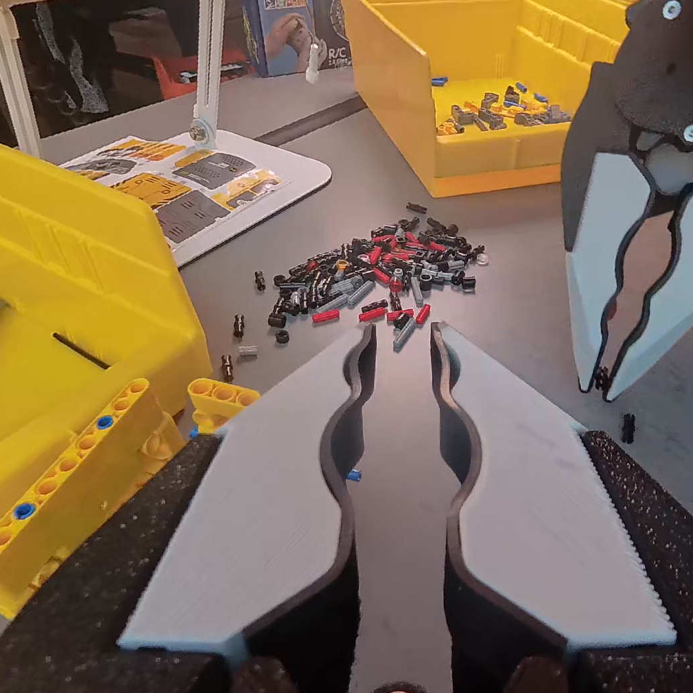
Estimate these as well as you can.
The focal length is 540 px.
Depth reading at the surface at (12, 581) in cm?
=> 15.1 cm.
Of the surface at (256, 200) and the surface at (376, 429), which one is farther from the camera?
=> The surface at (256, 200).
Camera distance of the surface at (343, 671) in cm?
=> 17.7 cm.
Of the surface at (201, 499) and the surface at (348, 376), which is a longer way from the camera?
=> The surface at (348, 376).
What's the distance from my viewpoint to the surface at (658, 138) in cm?
=> 20.3 cm.
Report the point-to-point distance between the surface at (12, 581) and the surface at (376, 429). I need it in cm.
=> 15.1 cm.
In the actual world, the surface at (343, 671) is how far from the surface at (201, 499) in cm?
=> 12.9 cm.
